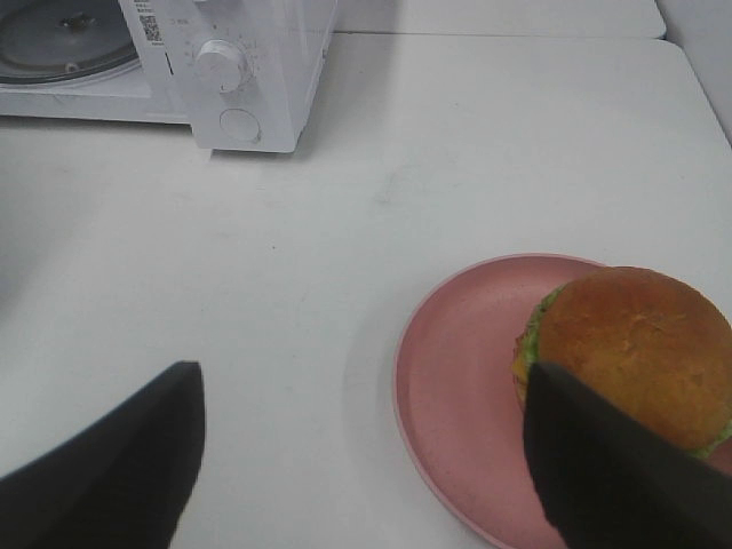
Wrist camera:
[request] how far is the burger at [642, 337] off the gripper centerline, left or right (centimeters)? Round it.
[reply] Approximately 13 centimeters to the right.
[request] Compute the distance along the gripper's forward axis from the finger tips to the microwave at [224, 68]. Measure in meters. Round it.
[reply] The microwave at [224, 68] is 0.37 meters ahead.
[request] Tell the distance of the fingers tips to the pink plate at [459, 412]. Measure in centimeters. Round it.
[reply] My estimate: 25 centimeters.
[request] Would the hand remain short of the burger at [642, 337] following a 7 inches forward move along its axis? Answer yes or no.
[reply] no
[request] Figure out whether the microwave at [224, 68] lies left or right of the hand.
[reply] The answer is left.
